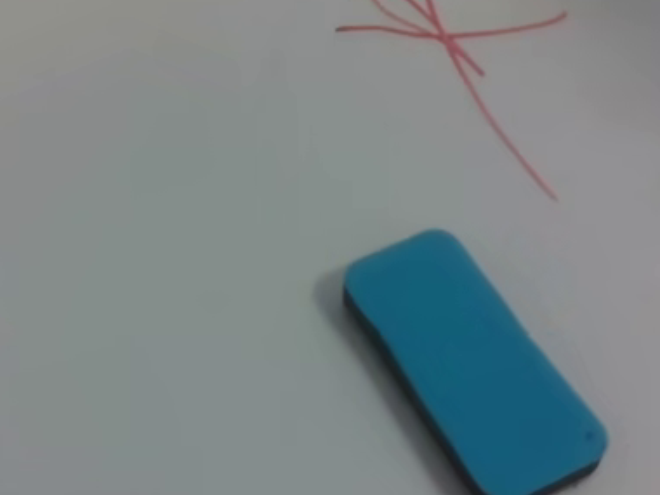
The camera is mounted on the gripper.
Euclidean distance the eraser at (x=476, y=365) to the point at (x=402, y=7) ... 175 mm
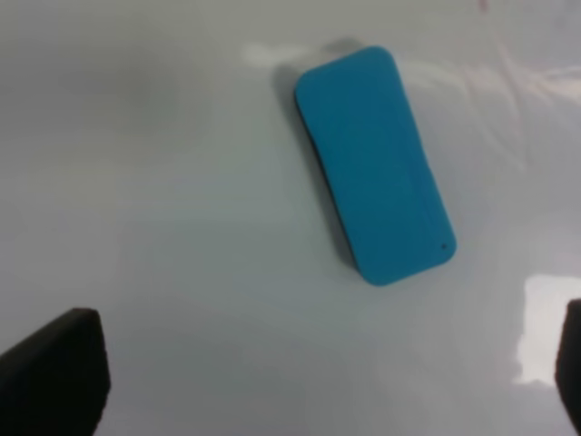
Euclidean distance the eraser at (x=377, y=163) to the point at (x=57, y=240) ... 159 mm
